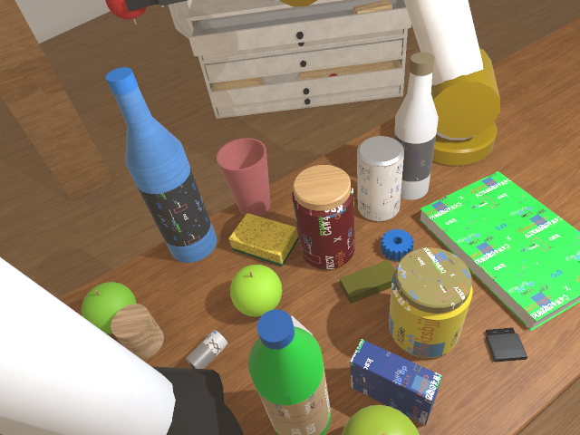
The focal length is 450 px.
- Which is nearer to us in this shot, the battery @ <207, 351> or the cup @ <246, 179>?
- The battery.
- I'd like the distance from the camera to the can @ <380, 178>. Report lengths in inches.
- 25.0 inches.
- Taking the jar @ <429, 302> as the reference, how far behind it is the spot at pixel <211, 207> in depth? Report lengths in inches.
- 49.6 inches.
